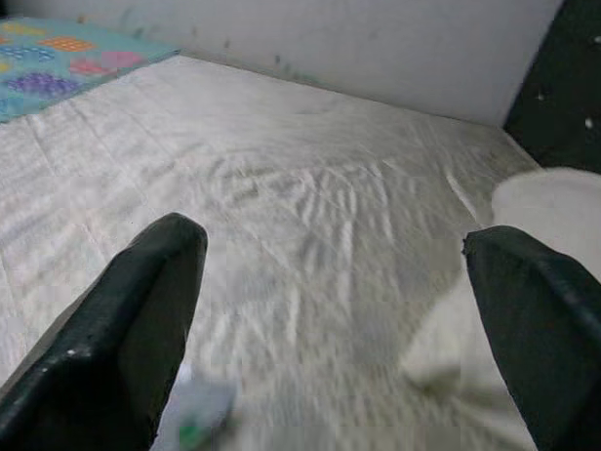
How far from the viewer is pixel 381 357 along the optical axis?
45.0cm

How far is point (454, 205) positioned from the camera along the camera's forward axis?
32.51 inches

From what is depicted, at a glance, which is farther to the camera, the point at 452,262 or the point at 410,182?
the point at 410,182

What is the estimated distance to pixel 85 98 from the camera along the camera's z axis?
89.9 centimetres

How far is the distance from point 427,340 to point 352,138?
69.1 centimetres

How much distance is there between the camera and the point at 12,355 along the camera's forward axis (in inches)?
14.38

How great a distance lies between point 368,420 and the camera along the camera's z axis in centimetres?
38.4

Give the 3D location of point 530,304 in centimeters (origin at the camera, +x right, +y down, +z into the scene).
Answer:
(4.3, 1.5, 7.5)

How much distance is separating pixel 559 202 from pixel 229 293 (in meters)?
0.503

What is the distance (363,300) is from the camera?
1.723 feet

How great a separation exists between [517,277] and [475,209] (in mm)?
819

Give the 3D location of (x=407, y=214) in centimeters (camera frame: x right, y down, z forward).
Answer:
(20.1, -2.1, 75.0)

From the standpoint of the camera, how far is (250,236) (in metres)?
0.587

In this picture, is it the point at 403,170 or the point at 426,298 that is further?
the point at 403,170

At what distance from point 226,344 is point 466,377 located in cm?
24.4

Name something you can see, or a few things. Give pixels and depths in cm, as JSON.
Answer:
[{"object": "wrapper", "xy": [196, 420], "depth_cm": 32.6}]

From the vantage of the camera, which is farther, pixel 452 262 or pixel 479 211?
pixel 479 211

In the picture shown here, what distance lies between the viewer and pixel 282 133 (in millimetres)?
955
